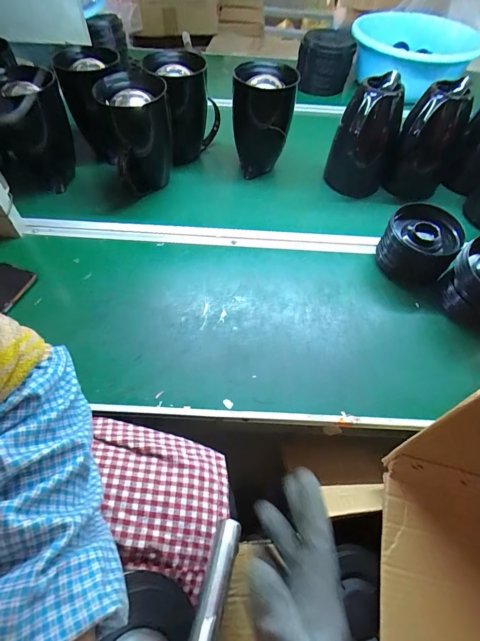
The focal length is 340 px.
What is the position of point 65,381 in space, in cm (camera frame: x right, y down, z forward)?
(-14.2, 4.9, 27.9)

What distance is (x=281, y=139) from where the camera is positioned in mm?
739

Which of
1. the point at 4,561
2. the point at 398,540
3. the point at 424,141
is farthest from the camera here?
the point at 424,141

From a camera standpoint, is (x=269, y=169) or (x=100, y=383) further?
(x=269, y=169)

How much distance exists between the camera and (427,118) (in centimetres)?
65.6

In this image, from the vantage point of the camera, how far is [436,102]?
64.1 cm

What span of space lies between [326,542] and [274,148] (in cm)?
74.4

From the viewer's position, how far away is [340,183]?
776 millimetres

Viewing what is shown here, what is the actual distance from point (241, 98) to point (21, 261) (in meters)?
0.533

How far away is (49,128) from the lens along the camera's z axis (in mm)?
630

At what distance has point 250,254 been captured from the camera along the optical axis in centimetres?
65.0

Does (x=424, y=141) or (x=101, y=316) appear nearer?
(x=101, y=316)

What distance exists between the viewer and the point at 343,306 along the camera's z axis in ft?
1.965

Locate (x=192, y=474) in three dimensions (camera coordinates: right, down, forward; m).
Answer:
(-0.049, 0.158, 0.354)

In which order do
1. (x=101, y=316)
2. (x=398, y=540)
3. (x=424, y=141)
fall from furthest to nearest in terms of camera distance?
(x=424, y=141), (x=101, y=316), (x=398, y=540)

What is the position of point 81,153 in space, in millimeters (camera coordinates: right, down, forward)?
(-390, -410, 845)

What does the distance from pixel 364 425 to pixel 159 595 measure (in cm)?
33.2

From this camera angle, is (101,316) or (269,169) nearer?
(101,316)

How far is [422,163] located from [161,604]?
86.2 cm

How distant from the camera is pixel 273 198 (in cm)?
78.4

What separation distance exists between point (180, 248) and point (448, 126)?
23.34 inches

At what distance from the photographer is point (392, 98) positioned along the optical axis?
652mm

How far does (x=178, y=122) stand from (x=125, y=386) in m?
0.689
